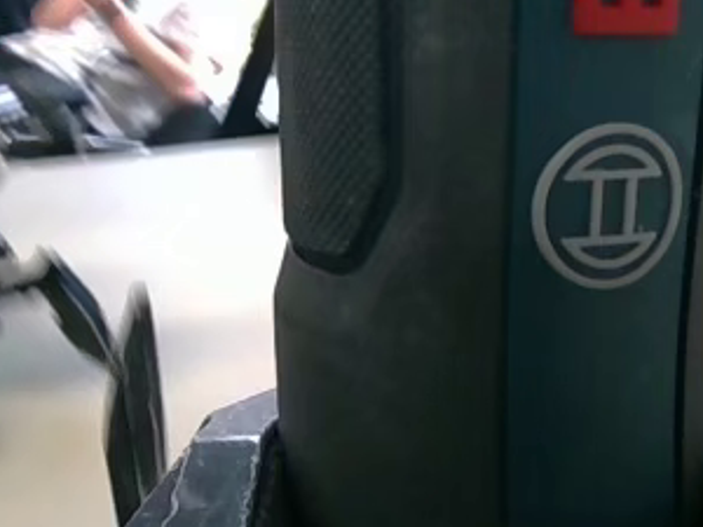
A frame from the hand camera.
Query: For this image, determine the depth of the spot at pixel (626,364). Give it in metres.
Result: Approx. 0.064 metres
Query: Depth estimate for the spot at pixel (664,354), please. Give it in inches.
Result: Approx. 2.6 inches
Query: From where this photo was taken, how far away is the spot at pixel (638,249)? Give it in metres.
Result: Approx. 0.062 metres
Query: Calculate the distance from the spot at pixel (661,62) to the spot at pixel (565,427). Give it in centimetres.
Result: Approx. 2.6 centimetres
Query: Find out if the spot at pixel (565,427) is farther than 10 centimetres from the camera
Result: No
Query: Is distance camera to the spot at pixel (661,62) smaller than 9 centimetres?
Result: Yes
